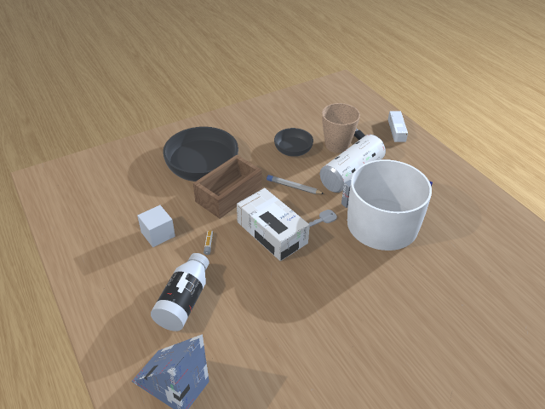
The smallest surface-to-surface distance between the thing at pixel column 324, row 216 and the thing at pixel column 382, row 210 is 1.8 cm.
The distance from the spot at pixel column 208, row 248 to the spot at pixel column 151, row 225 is 9.5 cm.
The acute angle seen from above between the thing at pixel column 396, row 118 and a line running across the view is 89°.
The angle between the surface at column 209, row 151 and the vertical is 90°.
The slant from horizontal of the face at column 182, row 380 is 90°.
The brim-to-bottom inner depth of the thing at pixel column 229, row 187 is 3.6 cm.
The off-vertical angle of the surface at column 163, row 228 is 1°.
